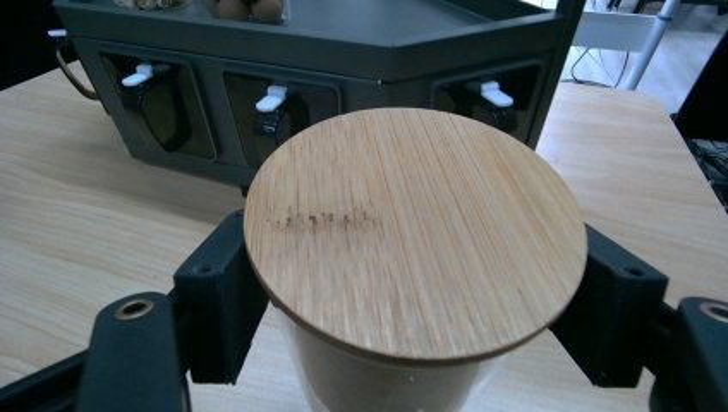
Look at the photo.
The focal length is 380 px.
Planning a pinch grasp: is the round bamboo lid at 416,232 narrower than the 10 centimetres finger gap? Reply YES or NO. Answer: YES
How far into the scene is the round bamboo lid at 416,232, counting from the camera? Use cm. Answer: 7.1
